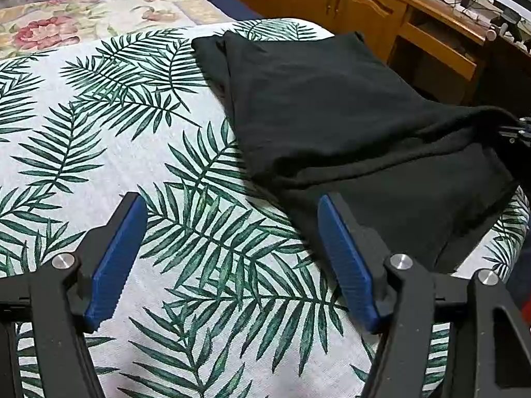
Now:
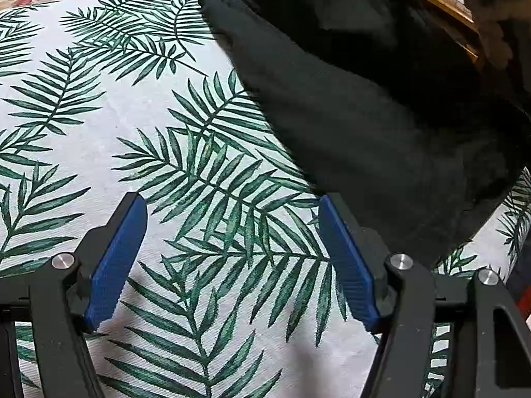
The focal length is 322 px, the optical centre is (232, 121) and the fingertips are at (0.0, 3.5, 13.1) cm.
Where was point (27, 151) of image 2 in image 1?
[39, 209]
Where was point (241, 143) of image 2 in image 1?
[233, 195]
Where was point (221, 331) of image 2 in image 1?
[215, 364]
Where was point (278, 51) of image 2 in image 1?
[267, 96]
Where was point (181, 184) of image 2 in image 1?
[178, 237]
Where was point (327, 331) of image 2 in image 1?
[309, 363]
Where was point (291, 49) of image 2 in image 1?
[280, 92]
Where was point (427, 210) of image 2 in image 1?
[415, 240]
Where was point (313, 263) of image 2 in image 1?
[297, 304]
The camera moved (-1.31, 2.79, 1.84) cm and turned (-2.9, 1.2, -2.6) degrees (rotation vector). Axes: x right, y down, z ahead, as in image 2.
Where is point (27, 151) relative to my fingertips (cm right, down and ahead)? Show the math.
In image 1: (39, 209)
Lens distortion: too large to triangulate
Depth ~ 17.9 cm
Right of the camera ~ -13.4 cm
Down from the camera ~ 2.0 cm
From the fingertips = (right, down, depth) - fingertips = (-13.4, 2.0, 17.9) - (0.0, 3.5, 13.1) = (-13.4, -1.5, 4.8) cm
Is that point where the fingertips would close? no
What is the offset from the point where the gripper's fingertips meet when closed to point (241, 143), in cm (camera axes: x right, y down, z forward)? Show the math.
In image 1: (233, 195)
Lens distortion: small
With the camera's turn undone = (233, 195) rotated by (2.9, -1.2, 2.6) degrees = (223, 178)
Disparity in y = 178 - 143 = 35 px
Pixels from centre = 178 - 121 = 57 px
Depth = (focal length * move down - pixels from centre * move ahead) / disparity = (322 * 2.79 - 57 * 1.84) / 35 = (898.38 - 104.88) / 35 = 793.5 / 35 = 22.7 cm
Right of the camera = (x - centre x) * depth / focal length = (241 - 232) * 22.7 / 322 = 0.6 cm
Down from the camera = (y - centre y) * depth / focal length = (143 - 121) * 22.7 / 322 = 1.6 cm
From the fingertips = (right, down, depth) - fingertips = (0.6, 1.6, 22.7) - (0.0, 3.5, 13.1) = (0.6, -1.9, 9.6) cm
Is that point where the fingertips would close? no
